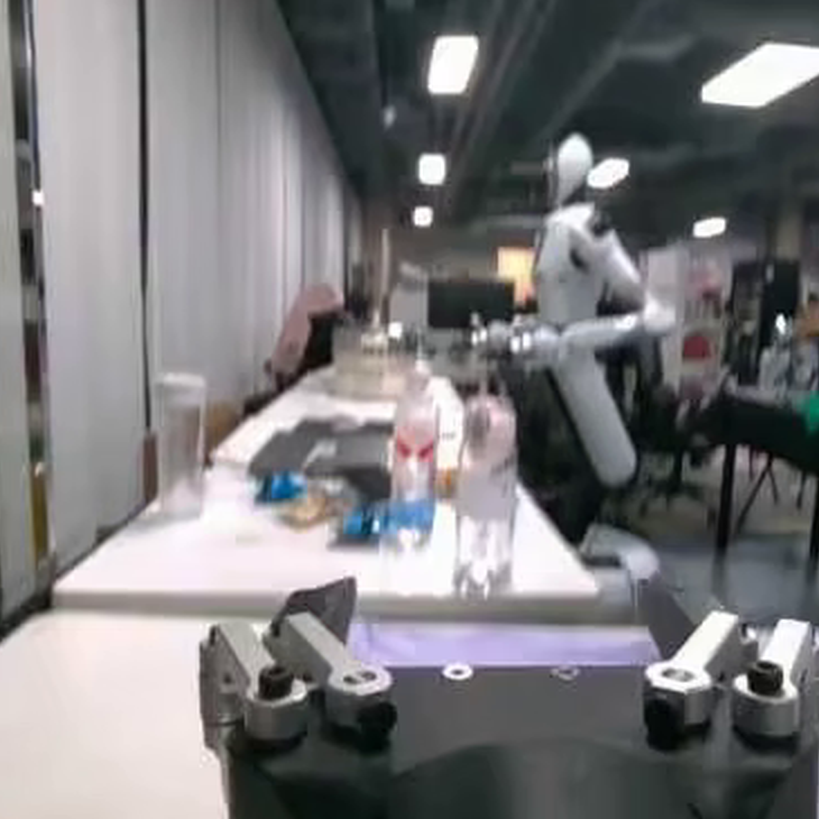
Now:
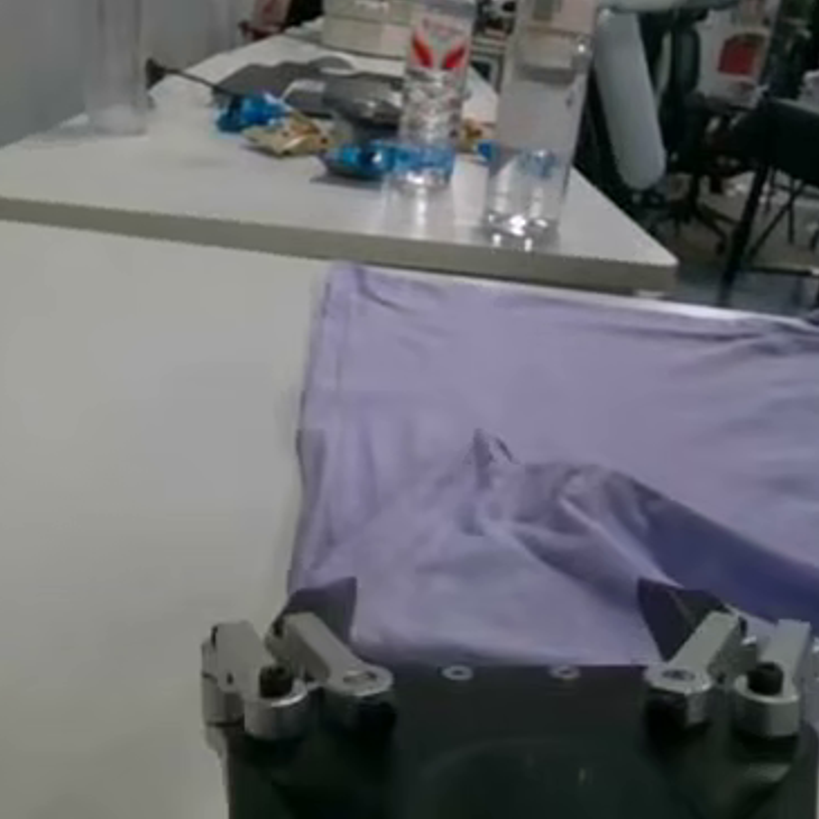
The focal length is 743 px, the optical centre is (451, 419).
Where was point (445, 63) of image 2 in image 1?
[420, 454]
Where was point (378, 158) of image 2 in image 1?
[376, 523]
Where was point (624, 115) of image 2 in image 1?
[593, 430]
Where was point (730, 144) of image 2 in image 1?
[701, 425]
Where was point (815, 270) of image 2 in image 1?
[803, 528]
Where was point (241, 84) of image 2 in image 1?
[271, 459]
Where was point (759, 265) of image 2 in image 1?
[749, 530]
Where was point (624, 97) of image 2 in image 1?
[591, 415]
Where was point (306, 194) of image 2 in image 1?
[323, 559]
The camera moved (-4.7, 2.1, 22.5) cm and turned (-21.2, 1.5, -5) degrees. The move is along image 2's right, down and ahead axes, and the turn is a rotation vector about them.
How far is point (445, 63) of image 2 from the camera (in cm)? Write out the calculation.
Match in image 1: (420, 454)
Lens distortion: small
Corrected for the turn = (420, 454) rotated by (21.2, -1.5, 5) degrees = (408, 167)
Parallax in y = 167 − 63 = 104 px
Pixels from centre = 167 − 419 = -252 px
Depth = (focal length × move down − pixels from centre × move ahead) / parallax = (743 × 2.1 − (-252) × 22.5) / 104 = (1560.3 − (-5670)) / 104 = 7230.3 / 104 = 69.5 cm
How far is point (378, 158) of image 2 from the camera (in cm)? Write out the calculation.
Match in image 1: (376, 523)
Lens distortion: small
Corrected for the turn = (376, 523) rotated by (21.2, -1.5, 5) degrees = (358, 236)
Parallax in y = 236 − 158 = 78 px
Pixels from centre = 236 − 419 = -183 px
Depth = (focal length × move down − pixels from centre × move ahead) / parallax = (743 × 2.1 − (-183) × 22.5) / 78 = (1560.3 − (-4117.5)) / 78 = 5677.8 / 78 = 72.8 cm
